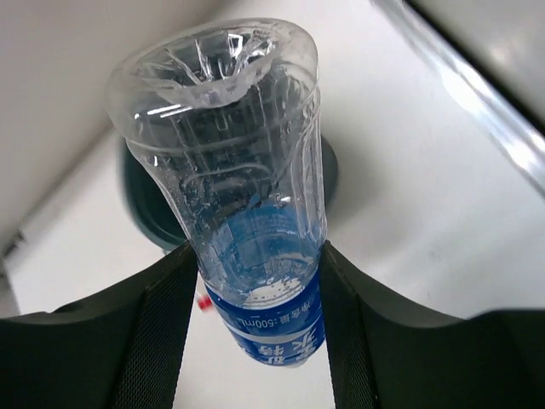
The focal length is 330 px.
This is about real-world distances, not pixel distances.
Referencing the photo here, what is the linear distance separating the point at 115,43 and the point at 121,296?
658mm

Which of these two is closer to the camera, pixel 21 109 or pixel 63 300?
pixel 21 109

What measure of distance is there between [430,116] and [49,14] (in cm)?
59.1

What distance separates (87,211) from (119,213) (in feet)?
0.362

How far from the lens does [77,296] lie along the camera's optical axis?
78.5cm

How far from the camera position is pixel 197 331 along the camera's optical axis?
62.9cm

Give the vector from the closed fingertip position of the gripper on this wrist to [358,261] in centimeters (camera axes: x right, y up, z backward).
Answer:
(13.6, -6.1, -35.3)

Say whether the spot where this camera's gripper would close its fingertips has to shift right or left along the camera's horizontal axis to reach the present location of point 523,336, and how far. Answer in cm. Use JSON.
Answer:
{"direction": "right", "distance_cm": 3.1}

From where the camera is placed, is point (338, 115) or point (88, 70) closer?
point (338, 115)

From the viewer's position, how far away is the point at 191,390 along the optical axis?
24.82 inches

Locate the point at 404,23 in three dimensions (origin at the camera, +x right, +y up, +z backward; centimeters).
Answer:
(19.7, 27.9, -49.5)

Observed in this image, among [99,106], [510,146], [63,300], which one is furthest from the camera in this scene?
[63,300]

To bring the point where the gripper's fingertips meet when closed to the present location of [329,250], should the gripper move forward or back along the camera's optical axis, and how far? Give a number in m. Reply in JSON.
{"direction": "back", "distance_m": 0.020}

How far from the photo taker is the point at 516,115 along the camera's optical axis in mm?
432

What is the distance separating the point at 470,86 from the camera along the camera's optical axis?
1.490ft

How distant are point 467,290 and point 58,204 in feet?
2.948

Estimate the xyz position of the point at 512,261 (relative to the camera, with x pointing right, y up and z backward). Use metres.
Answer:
(0.303, -0.065, -0.418)

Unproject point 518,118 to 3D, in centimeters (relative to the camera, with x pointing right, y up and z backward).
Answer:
(32.1, 12.0, -43.1)

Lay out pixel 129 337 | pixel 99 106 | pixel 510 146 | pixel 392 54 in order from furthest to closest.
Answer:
1. pixel 99 106
2. pixel 392 54
3. pixel 510 146
4. pixel 129 337

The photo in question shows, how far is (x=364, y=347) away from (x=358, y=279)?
28mm

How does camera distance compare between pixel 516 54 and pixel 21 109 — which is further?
pixel 21 109

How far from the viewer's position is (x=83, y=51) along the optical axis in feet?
1.910

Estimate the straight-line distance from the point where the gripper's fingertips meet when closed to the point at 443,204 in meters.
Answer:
0.389

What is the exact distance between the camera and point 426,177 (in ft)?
1.530

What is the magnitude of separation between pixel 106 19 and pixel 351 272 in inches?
25.29

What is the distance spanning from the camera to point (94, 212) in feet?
2.517

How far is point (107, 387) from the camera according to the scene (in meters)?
0.070
